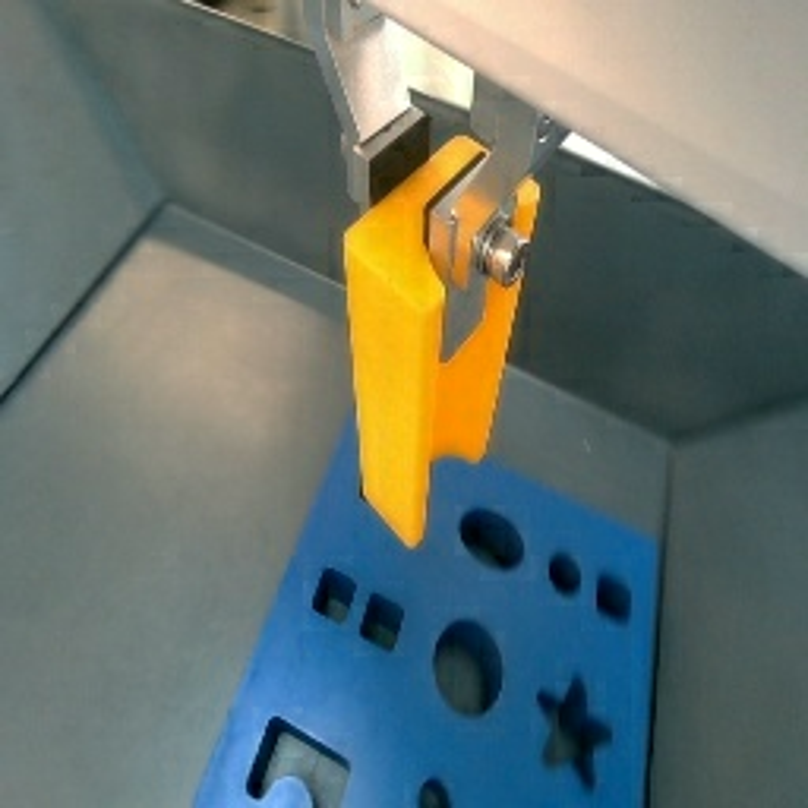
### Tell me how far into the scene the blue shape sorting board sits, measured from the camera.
I'd estimate 30.0 cm.

